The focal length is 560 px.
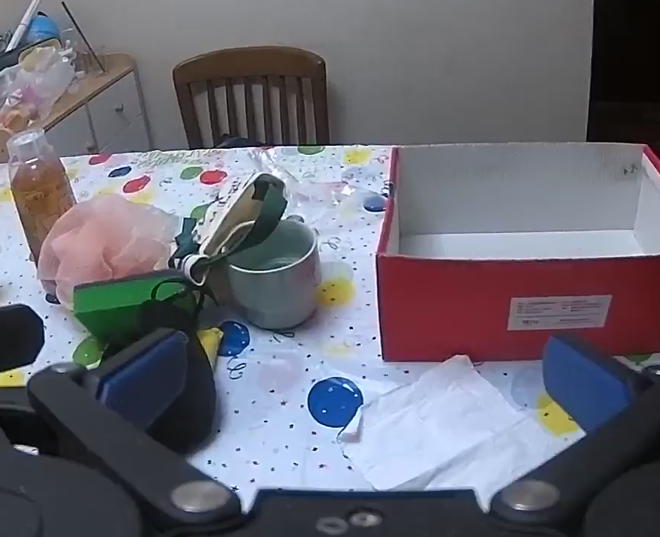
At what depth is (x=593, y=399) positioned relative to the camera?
10.6cm

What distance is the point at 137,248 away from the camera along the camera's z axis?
1.673 ft

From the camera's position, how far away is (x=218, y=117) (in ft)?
5.011

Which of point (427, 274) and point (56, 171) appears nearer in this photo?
point (427, 274)

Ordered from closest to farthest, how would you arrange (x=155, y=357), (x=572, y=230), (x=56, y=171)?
(x=155, y=357) → (x=56, y=171) → (x=572, y=230)

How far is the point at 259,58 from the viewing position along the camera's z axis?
4.538ft

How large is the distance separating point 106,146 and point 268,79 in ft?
1.531

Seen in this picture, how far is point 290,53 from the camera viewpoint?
133.9 centimetres

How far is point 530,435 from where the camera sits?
0.381 m

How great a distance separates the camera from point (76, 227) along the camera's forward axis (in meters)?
0.510

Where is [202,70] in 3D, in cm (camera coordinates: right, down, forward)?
(-35.4, -52.8, 142.7)

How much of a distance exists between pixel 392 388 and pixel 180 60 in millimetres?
1304

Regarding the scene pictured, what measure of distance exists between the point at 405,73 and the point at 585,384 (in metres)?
1.421

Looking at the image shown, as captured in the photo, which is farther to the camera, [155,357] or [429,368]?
[429,368]

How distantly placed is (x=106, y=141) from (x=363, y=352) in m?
1.118

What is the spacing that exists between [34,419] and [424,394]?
1.215 ft

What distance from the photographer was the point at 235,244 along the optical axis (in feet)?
1.668

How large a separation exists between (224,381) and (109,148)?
42.44 inches

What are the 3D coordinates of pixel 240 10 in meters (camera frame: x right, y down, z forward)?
(-0.247, -0.675, 1.360)

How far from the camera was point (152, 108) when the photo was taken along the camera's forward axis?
5.068 ft

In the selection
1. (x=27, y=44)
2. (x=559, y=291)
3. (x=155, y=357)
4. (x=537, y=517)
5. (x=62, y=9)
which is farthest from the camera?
(x=62, y=9)

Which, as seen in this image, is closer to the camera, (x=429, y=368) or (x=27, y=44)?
(x=429, y=368)

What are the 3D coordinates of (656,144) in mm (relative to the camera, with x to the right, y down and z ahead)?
(1617, -583, 2386)
